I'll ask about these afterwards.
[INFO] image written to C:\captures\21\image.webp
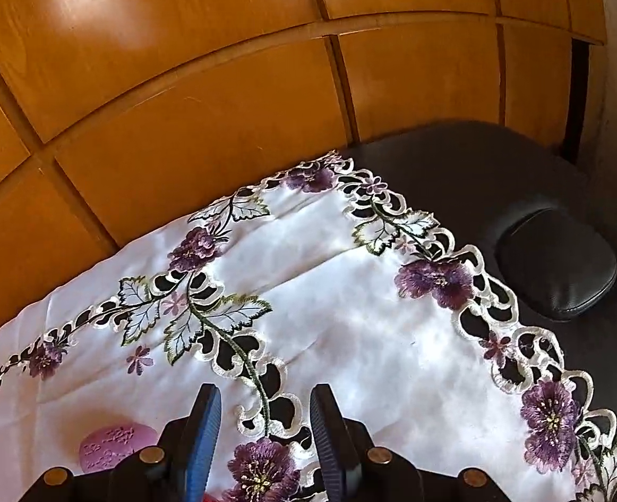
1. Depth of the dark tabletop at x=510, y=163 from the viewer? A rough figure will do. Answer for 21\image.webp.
Around 348 mm
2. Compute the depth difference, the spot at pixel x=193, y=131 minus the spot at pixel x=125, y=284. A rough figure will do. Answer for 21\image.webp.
Around 67 mm
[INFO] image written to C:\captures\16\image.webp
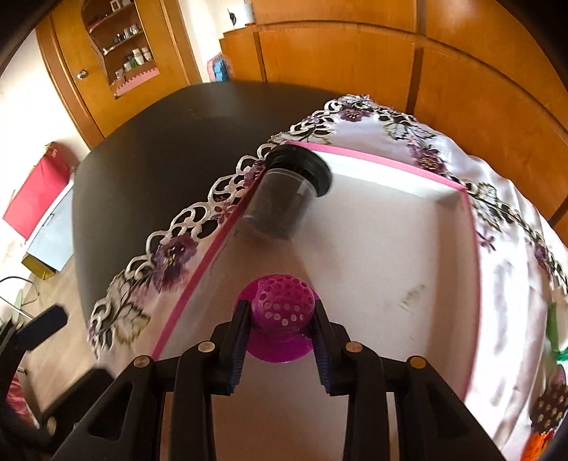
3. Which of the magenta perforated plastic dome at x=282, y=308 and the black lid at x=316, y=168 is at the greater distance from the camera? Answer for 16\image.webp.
The black lid
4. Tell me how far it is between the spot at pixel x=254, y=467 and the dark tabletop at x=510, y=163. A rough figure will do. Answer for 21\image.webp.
Around 423 mm
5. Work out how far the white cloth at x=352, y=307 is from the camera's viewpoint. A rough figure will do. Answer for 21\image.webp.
Around 239 mm
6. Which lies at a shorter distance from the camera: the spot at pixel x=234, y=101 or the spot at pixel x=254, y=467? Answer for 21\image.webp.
The spot at pixel x=254, y=467
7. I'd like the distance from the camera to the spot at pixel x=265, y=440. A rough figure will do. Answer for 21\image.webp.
Around 176 mm
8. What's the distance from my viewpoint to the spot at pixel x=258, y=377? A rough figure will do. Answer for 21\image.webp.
Around 211 mm
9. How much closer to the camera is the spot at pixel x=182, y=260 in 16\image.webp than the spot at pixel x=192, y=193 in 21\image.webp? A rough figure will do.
237 mm
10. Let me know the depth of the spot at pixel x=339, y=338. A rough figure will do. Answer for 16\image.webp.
Around 85 mm
